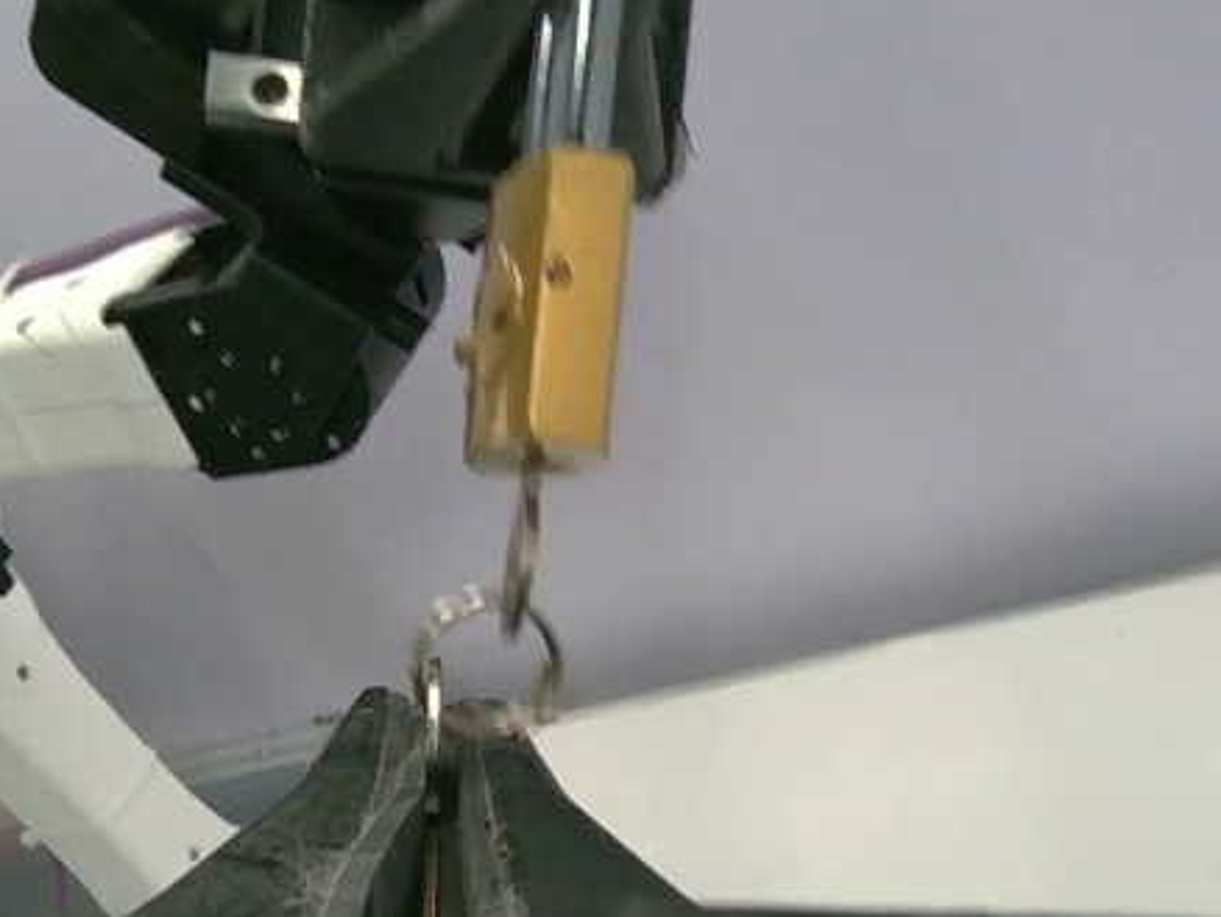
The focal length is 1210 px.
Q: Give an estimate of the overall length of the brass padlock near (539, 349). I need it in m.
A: Around 0.028 meters, longest side.
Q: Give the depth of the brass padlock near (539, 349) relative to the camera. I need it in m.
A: About 0.104 meters from the camera.
